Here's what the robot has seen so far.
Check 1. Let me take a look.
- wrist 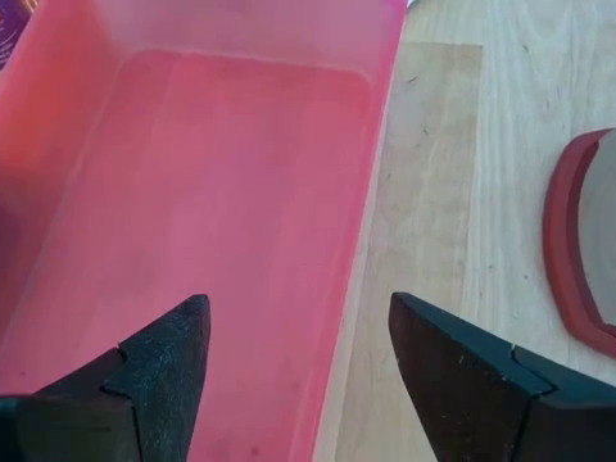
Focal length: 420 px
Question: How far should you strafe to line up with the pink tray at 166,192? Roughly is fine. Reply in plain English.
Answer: Estimate: 7 centimeters to the left.

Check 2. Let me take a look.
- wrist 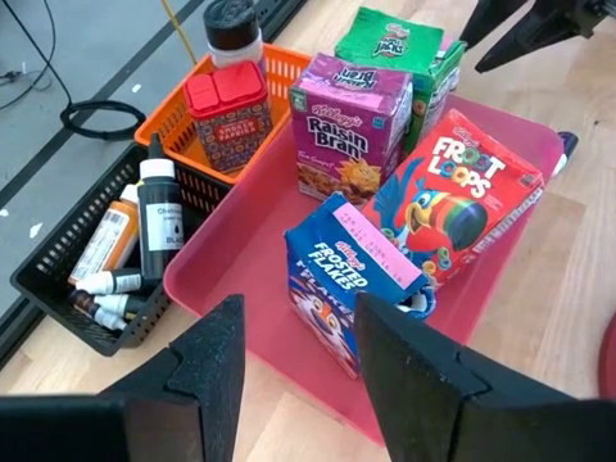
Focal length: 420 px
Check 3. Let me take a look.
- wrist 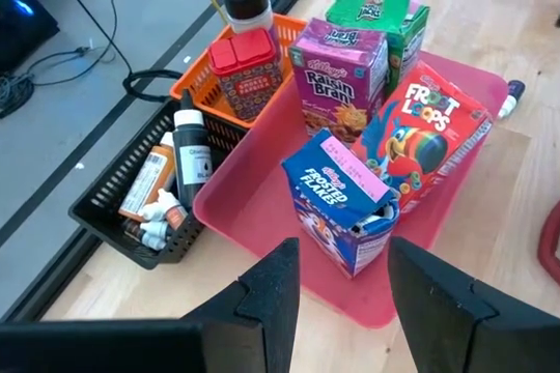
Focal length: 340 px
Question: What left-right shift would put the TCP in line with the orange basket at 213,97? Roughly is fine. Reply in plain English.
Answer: 13 centimeters to the left, approximately.

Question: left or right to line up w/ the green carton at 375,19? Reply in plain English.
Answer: Right, no doubt.

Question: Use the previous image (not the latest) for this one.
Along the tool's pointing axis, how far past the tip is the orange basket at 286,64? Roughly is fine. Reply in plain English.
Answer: About 33 centimeters, forward only.

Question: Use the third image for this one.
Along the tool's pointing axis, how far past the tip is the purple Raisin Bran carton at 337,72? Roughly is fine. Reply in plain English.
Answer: About 19 centimeters along the axis.

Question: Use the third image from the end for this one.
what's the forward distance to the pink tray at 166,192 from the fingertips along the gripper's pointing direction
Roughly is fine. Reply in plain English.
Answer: Something like 14 centimeters.

